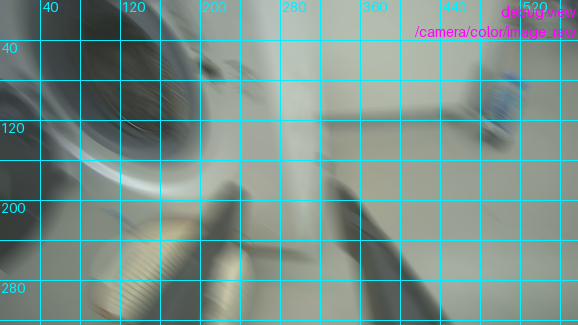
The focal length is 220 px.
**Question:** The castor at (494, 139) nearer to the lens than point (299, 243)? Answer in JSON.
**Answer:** {"answer": false}

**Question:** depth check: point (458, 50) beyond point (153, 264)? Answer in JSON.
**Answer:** {"answer": true}

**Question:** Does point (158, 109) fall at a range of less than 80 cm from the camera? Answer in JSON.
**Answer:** {"answer": true}

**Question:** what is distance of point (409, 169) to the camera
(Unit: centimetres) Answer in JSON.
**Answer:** {"answer_cm": 73.8}

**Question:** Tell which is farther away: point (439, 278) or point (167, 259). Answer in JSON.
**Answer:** {"answer": "point (167, 259)"}

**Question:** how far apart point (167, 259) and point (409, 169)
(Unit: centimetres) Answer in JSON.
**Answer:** {"answer_cm": 77.9}

